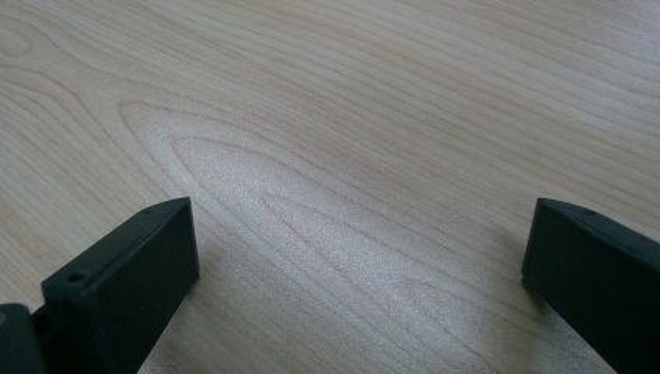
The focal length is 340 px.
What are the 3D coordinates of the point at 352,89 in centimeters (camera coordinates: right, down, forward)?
(0.9, -3.6, 12.6)

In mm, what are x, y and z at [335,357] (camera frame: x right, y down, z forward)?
(2, 44, 86)

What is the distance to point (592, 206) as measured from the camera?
10.5 centimetres

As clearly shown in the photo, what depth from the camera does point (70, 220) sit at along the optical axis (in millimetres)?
104

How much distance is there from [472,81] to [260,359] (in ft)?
0.386

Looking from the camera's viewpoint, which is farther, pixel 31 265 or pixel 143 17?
pixel 143 17

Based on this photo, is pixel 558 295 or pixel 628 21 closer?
pixel 558 295

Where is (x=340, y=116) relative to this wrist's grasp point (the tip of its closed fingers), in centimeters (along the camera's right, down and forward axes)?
(-0.5, -3.2, 0.8)

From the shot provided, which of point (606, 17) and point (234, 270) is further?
point (606, 17)

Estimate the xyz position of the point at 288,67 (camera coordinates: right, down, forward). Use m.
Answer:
(-0.016, -0.046, 0.131)

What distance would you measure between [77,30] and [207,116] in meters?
0.078

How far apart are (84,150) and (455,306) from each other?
12.8 centimetres

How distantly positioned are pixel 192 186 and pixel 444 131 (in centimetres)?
8.7

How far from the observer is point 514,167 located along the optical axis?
0.364ft

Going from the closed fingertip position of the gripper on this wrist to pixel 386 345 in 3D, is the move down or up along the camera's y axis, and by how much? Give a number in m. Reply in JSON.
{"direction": "down", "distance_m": 0.035}

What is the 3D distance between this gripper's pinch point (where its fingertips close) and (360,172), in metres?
0.011

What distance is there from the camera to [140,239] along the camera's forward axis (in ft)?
0.211

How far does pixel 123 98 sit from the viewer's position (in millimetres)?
125

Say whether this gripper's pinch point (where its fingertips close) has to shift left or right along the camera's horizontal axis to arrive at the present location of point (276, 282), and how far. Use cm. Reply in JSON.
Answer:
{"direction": "left", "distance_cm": 2.4}

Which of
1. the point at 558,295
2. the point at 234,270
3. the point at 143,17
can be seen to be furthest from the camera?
the point at 143,17

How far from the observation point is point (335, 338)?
0.088 meters

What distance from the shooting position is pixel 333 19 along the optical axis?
0.471ft

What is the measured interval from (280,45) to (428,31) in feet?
0.202

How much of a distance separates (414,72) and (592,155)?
0.219 feet

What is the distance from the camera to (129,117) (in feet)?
0.397

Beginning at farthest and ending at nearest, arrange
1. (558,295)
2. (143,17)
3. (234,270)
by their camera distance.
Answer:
(143,17) > (234,270) > (558,295)

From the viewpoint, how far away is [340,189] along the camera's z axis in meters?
0.108
